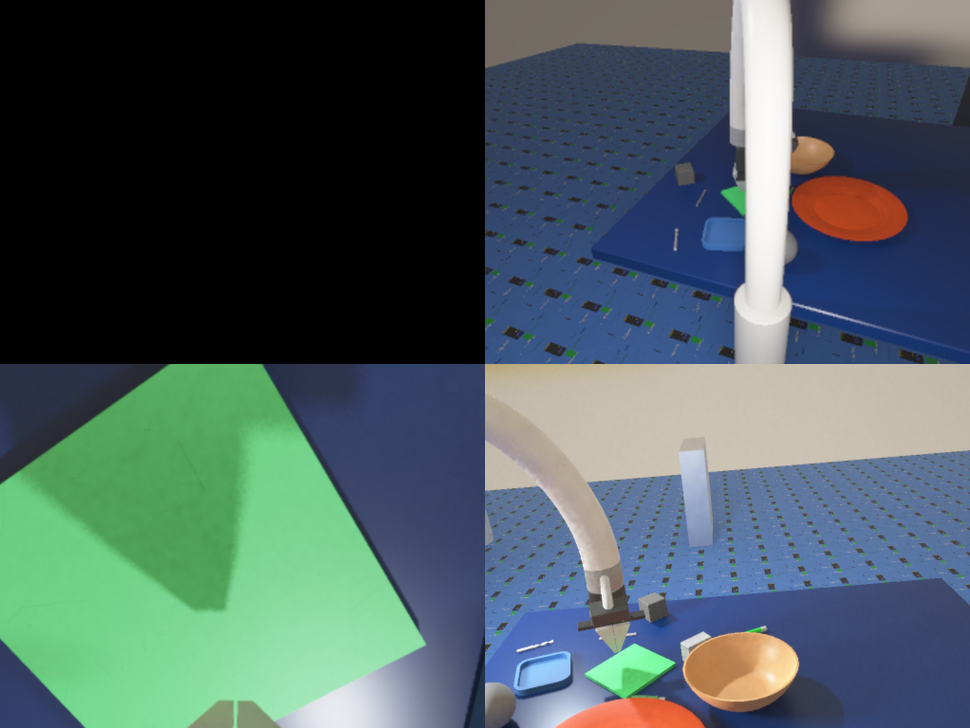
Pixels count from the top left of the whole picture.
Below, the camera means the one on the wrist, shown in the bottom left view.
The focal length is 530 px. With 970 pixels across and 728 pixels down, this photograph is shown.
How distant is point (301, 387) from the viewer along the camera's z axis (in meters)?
0.137

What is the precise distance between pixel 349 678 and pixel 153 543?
0.073 m

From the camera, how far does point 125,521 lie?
14.4 cm

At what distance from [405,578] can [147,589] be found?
0.248 feet

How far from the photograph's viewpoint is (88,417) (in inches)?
5.49

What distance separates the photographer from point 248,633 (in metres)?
0.157

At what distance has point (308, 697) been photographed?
166mm

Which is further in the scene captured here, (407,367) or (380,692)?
(380,692)

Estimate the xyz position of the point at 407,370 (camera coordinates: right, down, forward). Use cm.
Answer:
(4.2, -4.4, 13.6)

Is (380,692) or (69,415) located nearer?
(69,415)

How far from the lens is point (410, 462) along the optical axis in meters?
0.145

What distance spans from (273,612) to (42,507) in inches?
2.77

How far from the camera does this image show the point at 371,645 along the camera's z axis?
160 mm

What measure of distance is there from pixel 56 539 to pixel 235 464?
53 mm

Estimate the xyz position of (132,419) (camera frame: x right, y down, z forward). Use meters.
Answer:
(-0.027, -0.032, 0.134)

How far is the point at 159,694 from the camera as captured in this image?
165mm
